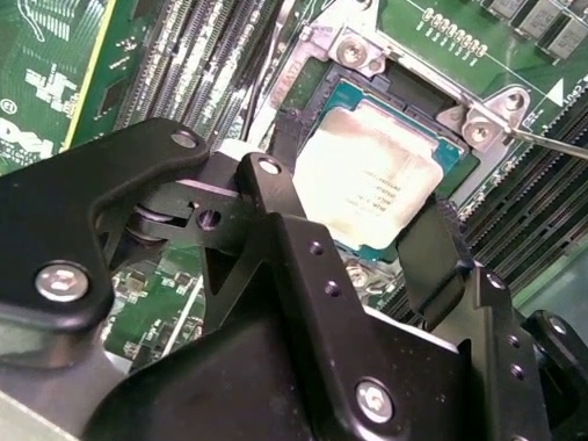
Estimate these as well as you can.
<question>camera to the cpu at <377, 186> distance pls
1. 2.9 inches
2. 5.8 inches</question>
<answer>2. 5.8 inches</answer>
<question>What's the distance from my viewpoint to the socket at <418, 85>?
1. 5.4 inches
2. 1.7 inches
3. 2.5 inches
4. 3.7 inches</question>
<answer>1. 5.4 inches</answer>
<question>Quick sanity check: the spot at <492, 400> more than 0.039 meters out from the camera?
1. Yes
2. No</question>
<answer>1. Yes</answer>
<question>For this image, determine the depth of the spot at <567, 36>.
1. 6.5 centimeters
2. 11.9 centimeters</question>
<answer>2. 11.9 centimeters</answer>
